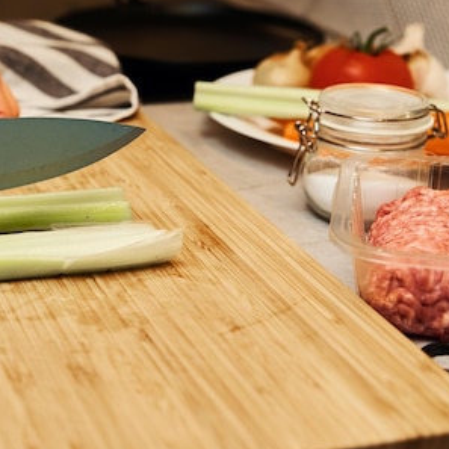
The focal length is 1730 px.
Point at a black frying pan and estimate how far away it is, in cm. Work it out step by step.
Position in the image: (179, 32)
Edges: (61, 17), (321, 41)
Span in the image = √((321 − 61)² + (41 − 17)²) = 261 px
Physical span ≈ 24.2 cm
Distance from the camera = focal length × physical span ÷ span in the image = 1730 × 24.2 ÷ 261 = 160.4 cm
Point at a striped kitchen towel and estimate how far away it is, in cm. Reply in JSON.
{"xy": [23, 65], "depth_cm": 137.7}
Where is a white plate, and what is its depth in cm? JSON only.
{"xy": [289, 145], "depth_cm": 127.5}
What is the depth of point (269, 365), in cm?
100.4
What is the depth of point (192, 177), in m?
1.224
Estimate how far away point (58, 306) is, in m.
1.057
